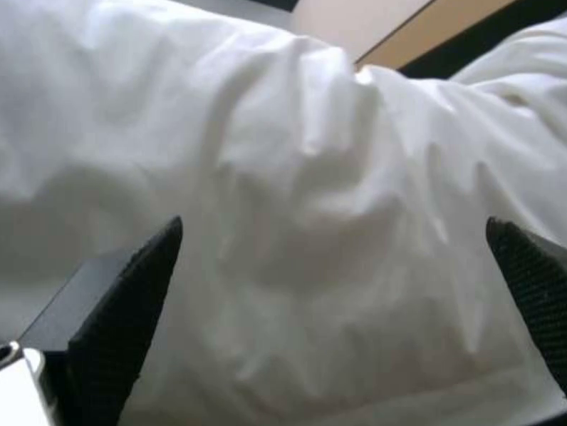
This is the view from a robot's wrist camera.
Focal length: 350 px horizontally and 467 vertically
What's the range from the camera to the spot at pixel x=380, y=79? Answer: around 275mm
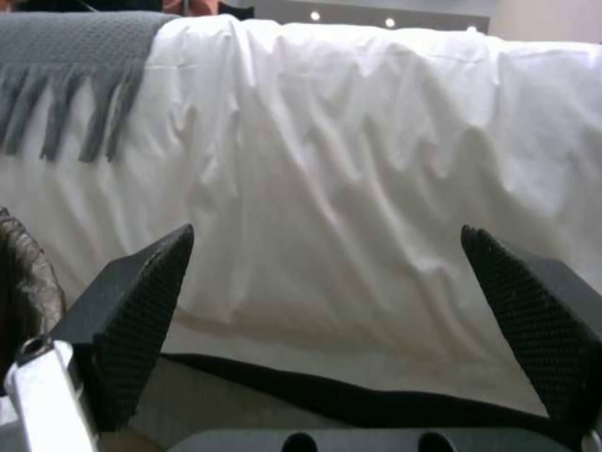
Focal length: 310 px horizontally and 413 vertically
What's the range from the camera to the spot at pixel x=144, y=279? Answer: around 87mm
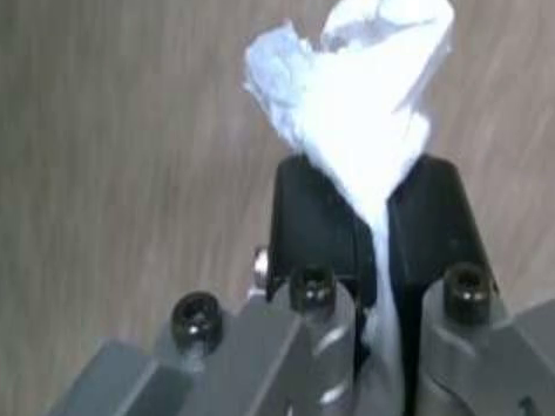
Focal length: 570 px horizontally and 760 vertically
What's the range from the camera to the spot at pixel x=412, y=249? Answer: around 102mm
